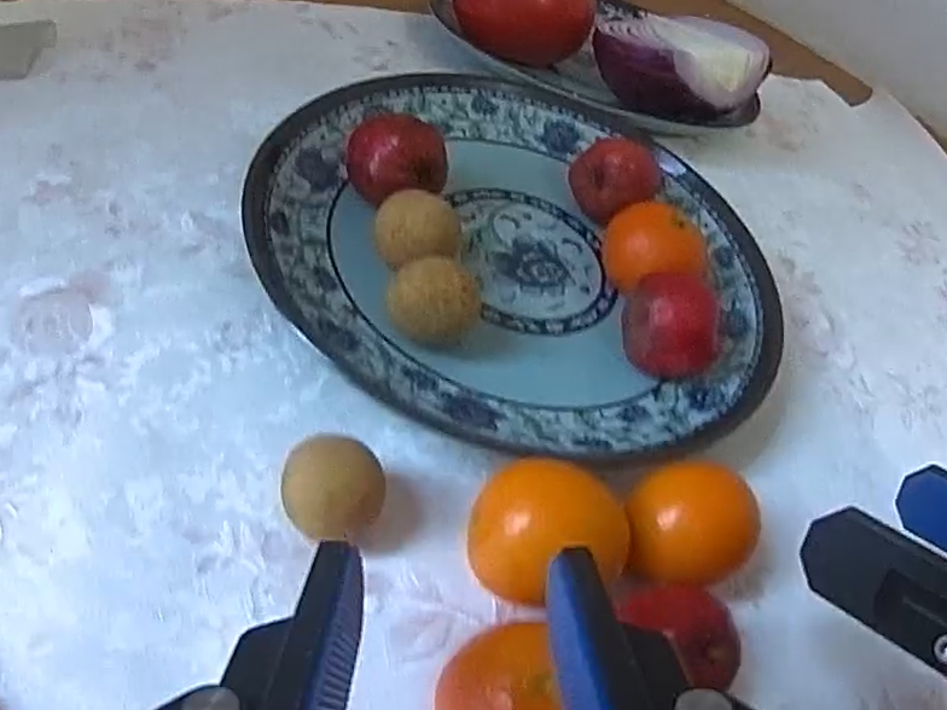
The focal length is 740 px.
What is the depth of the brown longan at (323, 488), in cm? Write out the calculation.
Actual span: about 2.3 cm
Edges: (280, 488), (387, 488)
Span in pixels = 387 - 280 = 107 px
Depth = focal length * actual span / span in pixels = 740 * 2.3 / 107 = 15.9 cm
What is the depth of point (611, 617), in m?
0.10
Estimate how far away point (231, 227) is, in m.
0.22
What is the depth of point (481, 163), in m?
0.26
